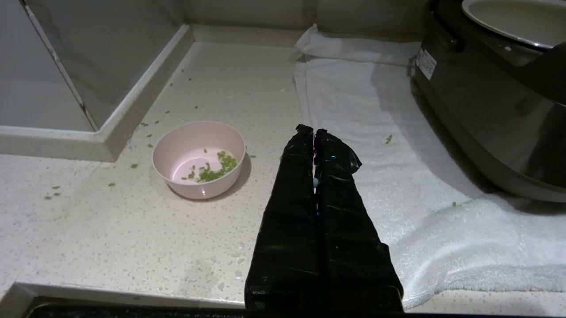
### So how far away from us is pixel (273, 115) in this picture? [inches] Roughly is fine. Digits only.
20

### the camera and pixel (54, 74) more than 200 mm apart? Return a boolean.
true

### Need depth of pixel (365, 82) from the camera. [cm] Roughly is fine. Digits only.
57

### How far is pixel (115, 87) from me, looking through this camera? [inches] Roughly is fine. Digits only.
17

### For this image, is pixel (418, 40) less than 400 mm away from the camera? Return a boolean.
false

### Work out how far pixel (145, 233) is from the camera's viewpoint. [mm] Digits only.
340

